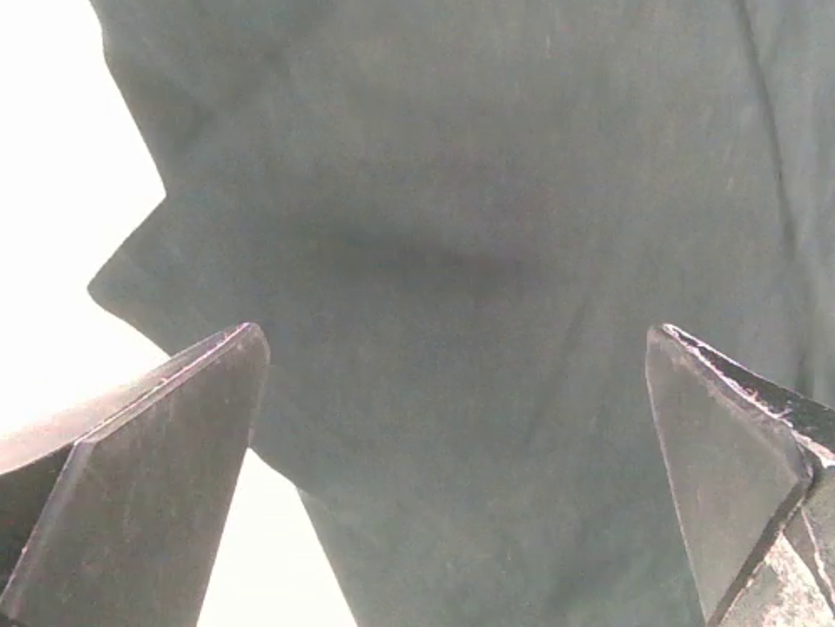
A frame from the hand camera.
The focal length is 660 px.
(1) Is the gripper lined up with the black cloth located at (496, 98) to within 1 inch?
Solution: yes
